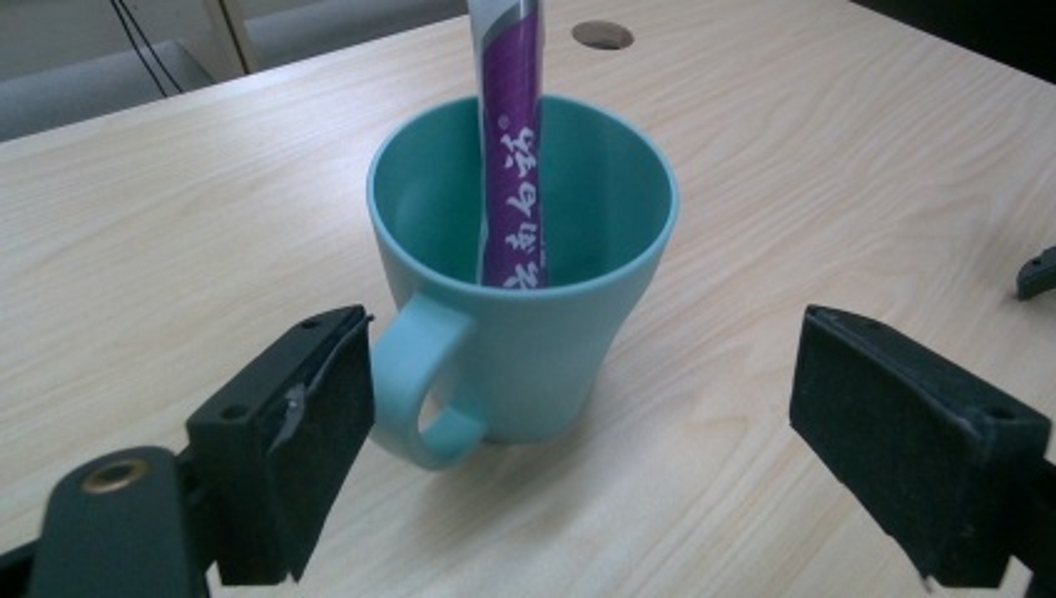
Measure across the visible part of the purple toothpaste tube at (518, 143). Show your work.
True span ≈ 1.5 cm
Edge pixels: (484, 145), (538, 143)
Span in pixels = √((538 - 484)² + (145 - 143)²) = 54 px
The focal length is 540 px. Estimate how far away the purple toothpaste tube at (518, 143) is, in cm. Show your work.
Distance = focal length × true span / span in pixels = 540 × 1.5 / 54 = 15.0 cm
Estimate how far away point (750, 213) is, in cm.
30.1
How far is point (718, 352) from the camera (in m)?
0.240
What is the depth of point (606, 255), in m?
0.199
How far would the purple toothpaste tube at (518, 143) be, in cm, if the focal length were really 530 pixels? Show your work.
Distance = focal length × true span / span in pixels = 530 × 1.5 / 54 = 14.7 cm
